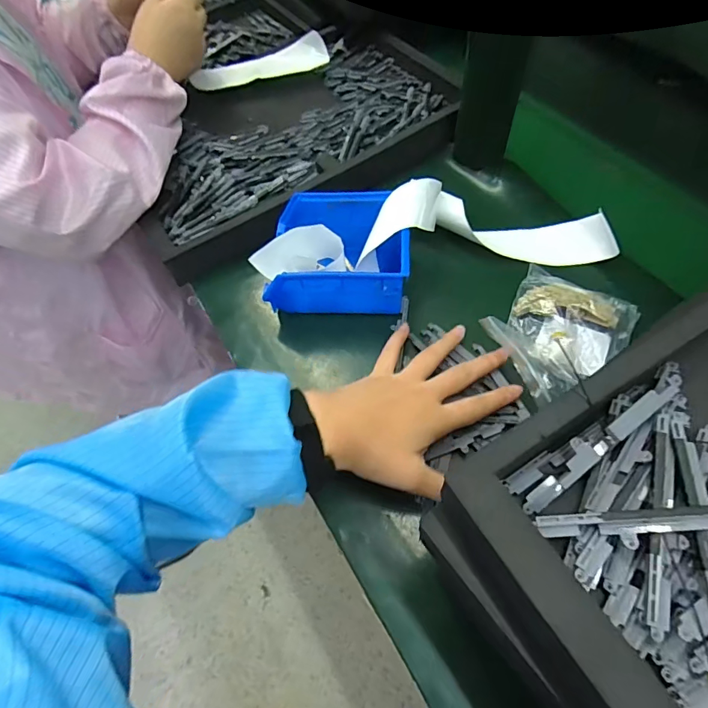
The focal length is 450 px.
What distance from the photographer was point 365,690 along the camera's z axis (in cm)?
89.3

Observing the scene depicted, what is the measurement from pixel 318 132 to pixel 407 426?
0.42 m

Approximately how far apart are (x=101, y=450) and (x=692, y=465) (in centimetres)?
28.6

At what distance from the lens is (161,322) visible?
707 millimetres

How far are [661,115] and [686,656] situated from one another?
0.80 m

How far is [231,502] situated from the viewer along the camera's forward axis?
0.833ft

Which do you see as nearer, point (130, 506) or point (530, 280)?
point (130, 506)

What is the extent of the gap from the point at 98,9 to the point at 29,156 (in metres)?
0.34

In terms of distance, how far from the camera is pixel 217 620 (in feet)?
3.15

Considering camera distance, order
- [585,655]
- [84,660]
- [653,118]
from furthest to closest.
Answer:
[653,118] → [84,660] → [585,655]

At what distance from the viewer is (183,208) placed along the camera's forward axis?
20.37 inches

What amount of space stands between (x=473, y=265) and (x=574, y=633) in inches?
14.59

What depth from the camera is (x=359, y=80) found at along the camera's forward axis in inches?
24.36

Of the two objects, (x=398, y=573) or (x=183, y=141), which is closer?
(x=398, y=573)

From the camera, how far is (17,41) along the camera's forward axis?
0.56m

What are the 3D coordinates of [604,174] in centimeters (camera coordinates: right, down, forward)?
(29.9, -21.4, 53.6)

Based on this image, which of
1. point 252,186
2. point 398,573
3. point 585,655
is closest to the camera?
point 585,655

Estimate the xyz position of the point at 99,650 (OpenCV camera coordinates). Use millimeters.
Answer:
(-114, 132, 202)

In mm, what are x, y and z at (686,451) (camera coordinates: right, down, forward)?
(145, 42, 197)

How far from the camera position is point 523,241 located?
45.9 centimetres

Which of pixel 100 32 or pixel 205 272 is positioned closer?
pixel 205 272

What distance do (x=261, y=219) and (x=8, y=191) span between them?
232 mm

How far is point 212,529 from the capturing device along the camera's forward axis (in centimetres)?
25.7
